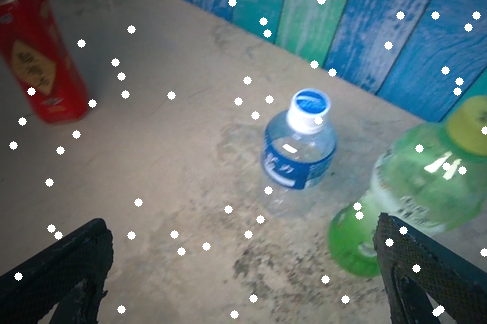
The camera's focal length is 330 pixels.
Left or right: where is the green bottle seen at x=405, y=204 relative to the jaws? right
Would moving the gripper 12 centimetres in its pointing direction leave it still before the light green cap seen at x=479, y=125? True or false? false
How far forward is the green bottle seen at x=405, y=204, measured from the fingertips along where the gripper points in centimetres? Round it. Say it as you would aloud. nine centimetres
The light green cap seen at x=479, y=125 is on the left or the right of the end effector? right
